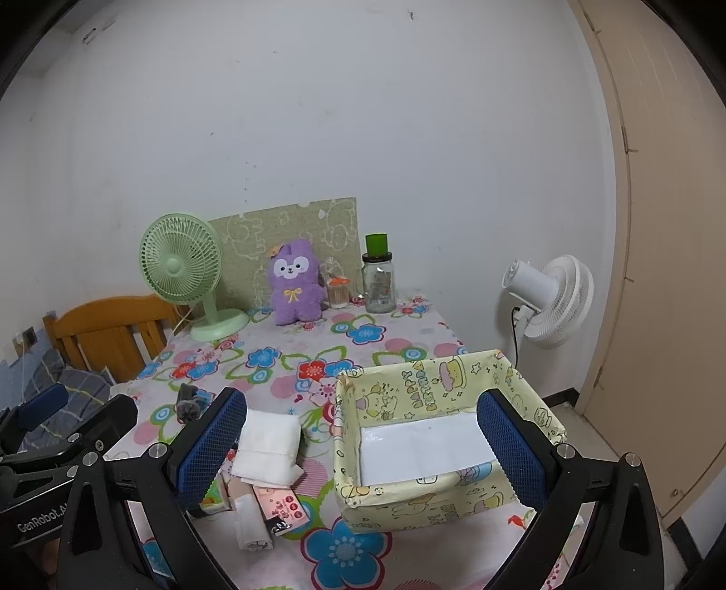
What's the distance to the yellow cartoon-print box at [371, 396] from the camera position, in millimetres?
312 mm
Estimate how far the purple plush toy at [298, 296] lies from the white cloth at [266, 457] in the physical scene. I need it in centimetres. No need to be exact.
45 cm
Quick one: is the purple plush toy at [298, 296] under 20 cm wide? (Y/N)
Y
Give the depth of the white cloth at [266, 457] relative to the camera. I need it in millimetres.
260 mm
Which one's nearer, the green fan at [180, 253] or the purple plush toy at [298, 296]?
the green fan
